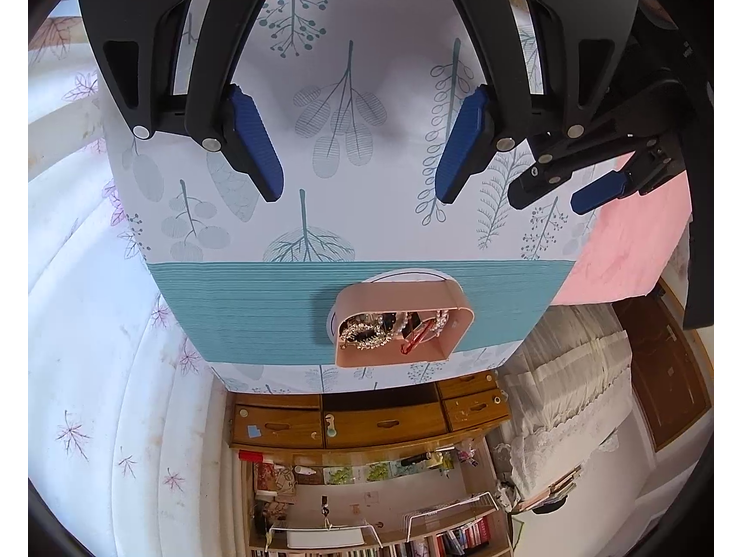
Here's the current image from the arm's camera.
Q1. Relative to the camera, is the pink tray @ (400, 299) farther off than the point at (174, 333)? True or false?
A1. False

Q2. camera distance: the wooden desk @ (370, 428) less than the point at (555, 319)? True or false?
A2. True

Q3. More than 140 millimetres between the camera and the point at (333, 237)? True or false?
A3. True

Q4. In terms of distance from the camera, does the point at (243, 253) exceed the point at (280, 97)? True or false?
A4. True

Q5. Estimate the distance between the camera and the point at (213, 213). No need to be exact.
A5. Around 230 millimetres

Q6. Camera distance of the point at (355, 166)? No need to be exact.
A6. Around 224 millimetres

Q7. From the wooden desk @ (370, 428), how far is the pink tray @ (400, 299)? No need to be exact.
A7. Around 801 millimetres

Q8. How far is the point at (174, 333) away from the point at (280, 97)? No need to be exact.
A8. Around 562 millimetres

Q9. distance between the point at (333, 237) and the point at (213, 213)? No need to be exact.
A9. Around 128 millimetres

